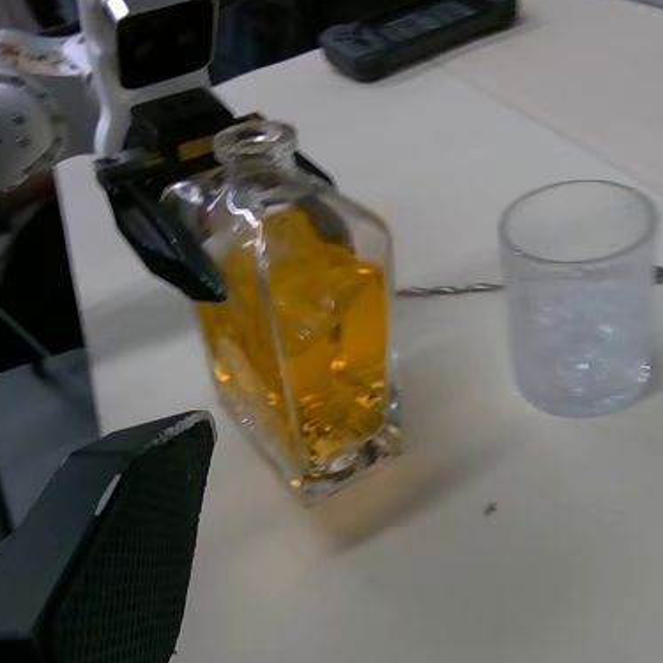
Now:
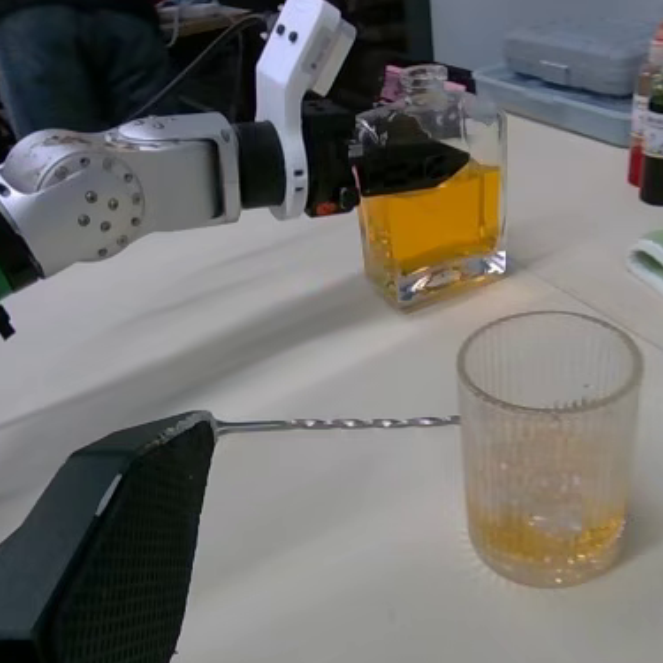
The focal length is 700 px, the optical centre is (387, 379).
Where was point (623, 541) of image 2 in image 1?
[647, 378]
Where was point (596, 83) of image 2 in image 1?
out of view
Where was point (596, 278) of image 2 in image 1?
[644, 151]
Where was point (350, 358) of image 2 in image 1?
[414, 236]
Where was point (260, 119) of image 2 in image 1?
moved
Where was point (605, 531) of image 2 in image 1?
[631, 370]
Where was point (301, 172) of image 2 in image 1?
moved
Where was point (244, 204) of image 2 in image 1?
moved
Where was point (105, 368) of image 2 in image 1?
hidden
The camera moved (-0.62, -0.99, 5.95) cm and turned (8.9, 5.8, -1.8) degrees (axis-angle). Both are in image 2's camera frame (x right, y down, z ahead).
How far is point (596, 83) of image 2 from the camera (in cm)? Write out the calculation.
In image 1: out of view, so can't triangulate
Estimated depth ≈ 69.6 cm
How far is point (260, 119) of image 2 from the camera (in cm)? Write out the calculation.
In image 1: it moved, so can't triangulate
Estimated depth ≈ 40.4 cm
